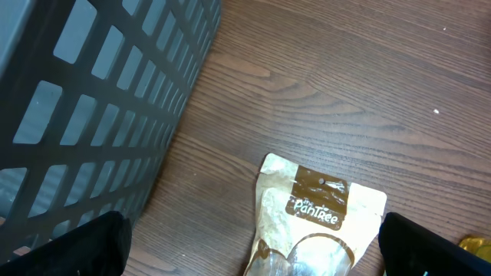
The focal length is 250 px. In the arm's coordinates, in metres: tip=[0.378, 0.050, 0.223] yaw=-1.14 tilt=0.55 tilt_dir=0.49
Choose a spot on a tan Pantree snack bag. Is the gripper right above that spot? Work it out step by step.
Tan Pantree snack bag: at (317, 218)
Spot straight below the gripper: (251, 181)
Error right in the picture ≈ 0.079 m
Error up in the picture ≈ -0.041 m
Picture right, in the arm's axes = (cos(yaw), sin(yaw)) = (cos(-1.14), sin(-1.14)) = (0.418, -0.909)
Picture up, in the arm's axes = (-sin(yaw), cos(yaw)) = (0.909, 0.418)
Move = error right * picture right + error up * picture up = 0.079 * (0.418, -0.909) + (-0.041) * (0.909, 0.418) = (-0.004, -0.089) m
Goal = tip + move = (0.378, 0.050) + (-0.004, -0.089) = (0.374, -0.039) m
Length of the move = sqrt((-0.004)^2 + (-0.089)^2) = 0.089 m
Lined up (within 0.02 m)? 0.089 >= 0.02, so no
